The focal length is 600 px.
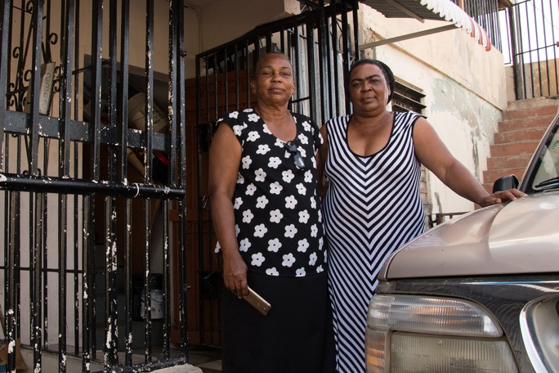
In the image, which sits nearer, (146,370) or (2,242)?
(146,370)

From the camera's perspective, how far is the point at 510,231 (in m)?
1.46

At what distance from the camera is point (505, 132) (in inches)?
415

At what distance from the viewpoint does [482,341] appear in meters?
1.30

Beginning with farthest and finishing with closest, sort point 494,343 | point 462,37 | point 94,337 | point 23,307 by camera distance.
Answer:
point 462,37 > point 23,307 > point 94,337 > point 494,343

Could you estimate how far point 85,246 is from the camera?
2.59m

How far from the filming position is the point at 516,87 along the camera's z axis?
39.4 feet

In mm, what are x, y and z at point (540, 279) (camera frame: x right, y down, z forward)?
(523, 185, 1256)

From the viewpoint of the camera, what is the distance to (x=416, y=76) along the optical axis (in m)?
7.53

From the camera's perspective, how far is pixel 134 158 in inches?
225

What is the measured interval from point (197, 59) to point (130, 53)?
0.64 metres

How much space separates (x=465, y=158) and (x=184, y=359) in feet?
22.3

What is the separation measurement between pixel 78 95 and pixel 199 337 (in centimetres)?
215

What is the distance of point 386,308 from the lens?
148cm

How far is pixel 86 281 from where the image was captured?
256 centimetres

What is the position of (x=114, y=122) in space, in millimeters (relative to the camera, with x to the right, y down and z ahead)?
(-781, -304, 2800)

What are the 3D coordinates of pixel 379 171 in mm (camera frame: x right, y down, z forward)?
(425, -66, 2602)

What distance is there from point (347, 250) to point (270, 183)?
45 centimetres

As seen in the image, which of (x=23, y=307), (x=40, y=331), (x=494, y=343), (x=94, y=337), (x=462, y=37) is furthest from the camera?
(x=462, y=37)

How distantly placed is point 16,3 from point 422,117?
3.20 metres

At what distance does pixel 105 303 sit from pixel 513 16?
11.3 meters

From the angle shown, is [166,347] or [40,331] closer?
[40,331]

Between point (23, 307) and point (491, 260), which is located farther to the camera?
point (23, 307)
